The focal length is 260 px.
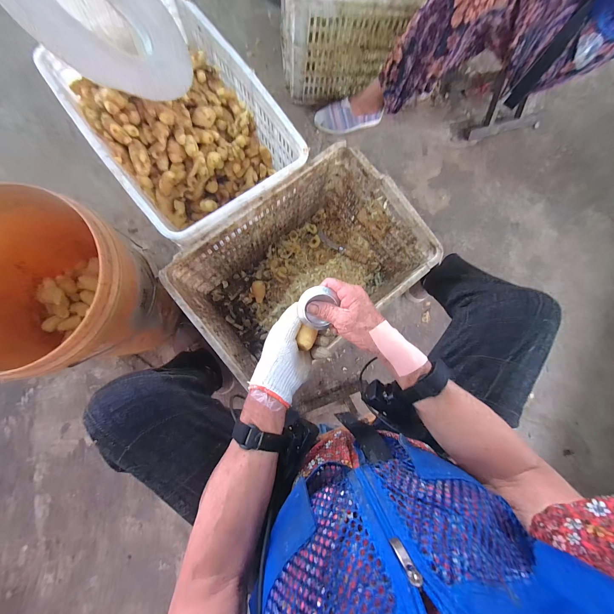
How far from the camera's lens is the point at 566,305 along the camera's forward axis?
90.7 cm

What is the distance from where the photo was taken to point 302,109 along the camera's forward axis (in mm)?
893

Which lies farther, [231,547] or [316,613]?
[231,547]

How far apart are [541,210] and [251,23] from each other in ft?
4.198

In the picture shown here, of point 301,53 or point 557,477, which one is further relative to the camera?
point 301,53

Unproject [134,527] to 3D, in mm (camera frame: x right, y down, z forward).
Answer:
(-460, 588, 686)

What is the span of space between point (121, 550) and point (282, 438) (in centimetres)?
73.4

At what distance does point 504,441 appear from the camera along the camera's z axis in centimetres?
28.9

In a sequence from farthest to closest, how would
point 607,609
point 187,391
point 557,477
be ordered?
1. point 187,391
2. point 557,477
3. point 607,609

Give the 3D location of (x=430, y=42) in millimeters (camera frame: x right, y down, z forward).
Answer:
(288, -617, 602)

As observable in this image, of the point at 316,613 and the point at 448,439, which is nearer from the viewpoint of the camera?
the point at 316,613

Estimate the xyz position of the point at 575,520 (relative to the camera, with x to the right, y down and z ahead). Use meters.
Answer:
(0.220, 0.176, 0.212)

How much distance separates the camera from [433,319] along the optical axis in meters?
0.842

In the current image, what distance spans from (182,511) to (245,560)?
0.324ft

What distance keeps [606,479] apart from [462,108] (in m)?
1.338

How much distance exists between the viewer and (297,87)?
85.2 centimetres

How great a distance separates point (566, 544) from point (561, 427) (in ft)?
3.069

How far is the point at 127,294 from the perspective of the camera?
462mm

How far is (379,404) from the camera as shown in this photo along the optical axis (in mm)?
352

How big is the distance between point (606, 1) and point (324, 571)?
1.120 metres

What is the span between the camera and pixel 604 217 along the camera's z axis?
3.228 feet

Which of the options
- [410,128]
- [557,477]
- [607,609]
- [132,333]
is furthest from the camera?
[410,128]

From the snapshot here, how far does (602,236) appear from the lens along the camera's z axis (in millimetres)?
984
